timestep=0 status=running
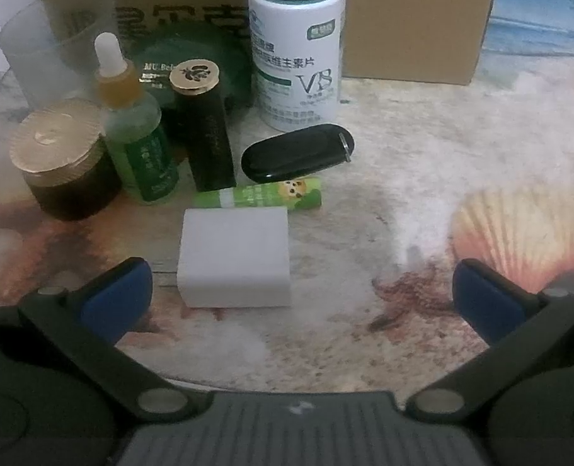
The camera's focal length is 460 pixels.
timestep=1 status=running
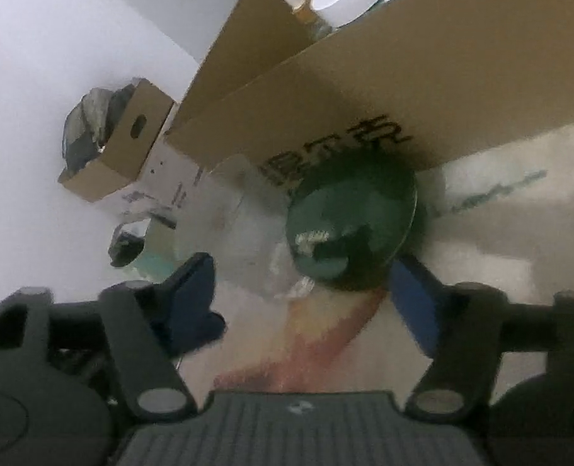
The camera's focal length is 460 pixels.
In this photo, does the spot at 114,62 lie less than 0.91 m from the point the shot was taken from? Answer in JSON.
{"value": false}
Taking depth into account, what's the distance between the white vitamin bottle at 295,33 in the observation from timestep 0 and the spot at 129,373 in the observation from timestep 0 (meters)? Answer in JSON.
{"value_m": 0.202}
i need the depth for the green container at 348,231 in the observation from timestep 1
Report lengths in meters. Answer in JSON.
{"value_m": 0.249}
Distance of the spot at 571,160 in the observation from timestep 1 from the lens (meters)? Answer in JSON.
{"value_m": 0.214}
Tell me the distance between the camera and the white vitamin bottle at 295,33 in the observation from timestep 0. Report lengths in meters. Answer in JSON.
{"value_m": 0.223}
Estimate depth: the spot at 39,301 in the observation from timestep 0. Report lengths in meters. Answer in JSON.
{"value_m": 0.086}
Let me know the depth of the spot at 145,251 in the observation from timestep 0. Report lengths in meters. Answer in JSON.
{"value_m": 0.239}
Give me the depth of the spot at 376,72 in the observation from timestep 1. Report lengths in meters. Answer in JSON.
{"value_m": 0.232}
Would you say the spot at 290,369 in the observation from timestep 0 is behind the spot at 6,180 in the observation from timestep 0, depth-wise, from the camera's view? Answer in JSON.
{"value": false}
